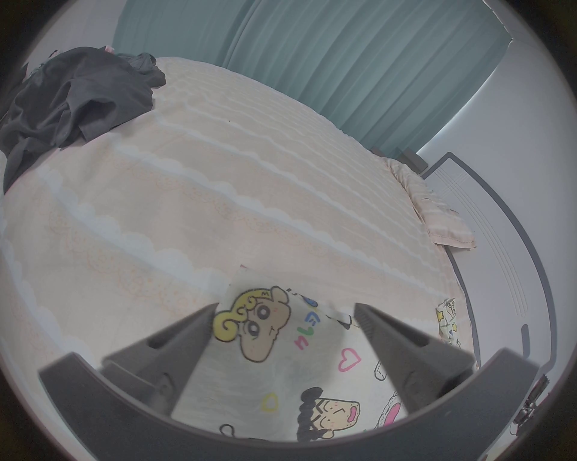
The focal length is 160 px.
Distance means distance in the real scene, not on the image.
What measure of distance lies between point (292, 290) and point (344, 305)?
0.06 metres

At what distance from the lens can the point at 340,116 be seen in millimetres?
1004

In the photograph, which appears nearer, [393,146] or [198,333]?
[198,333]

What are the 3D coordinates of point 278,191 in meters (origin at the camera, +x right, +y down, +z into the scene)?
(-0.010, -0.044, 0.171)

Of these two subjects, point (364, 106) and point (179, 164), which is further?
point (364, 106)

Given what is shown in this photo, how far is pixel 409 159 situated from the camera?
3.401 feet

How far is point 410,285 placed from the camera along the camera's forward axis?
210 millimetres

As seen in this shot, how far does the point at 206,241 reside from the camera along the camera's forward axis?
100mm

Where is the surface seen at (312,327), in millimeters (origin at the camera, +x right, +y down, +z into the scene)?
(18, 70, 100)

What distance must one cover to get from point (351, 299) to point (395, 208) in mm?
396

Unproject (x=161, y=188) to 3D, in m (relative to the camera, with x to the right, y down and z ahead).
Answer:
(-0.102, -0.034, 0.102)

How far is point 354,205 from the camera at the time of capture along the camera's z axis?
252 millimetres

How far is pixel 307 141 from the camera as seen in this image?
33.2 centimetres

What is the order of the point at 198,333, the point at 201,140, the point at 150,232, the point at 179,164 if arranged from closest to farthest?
1. the point at 198,333
2. the point at 150,232
3. the point at 179,164
4. the point at 201,140

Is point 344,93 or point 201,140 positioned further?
point 344,93

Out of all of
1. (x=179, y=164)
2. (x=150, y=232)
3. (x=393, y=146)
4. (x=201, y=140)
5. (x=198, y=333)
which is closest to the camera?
(x=198, y=333)

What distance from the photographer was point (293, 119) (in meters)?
0.42

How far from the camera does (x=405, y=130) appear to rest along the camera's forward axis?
3.283ft

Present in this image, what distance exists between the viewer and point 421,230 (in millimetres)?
458

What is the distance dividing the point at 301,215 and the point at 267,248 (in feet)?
0.20

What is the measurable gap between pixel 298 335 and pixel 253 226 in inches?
3.50

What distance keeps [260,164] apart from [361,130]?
132.2 cm

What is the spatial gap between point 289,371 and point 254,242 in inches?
3.66
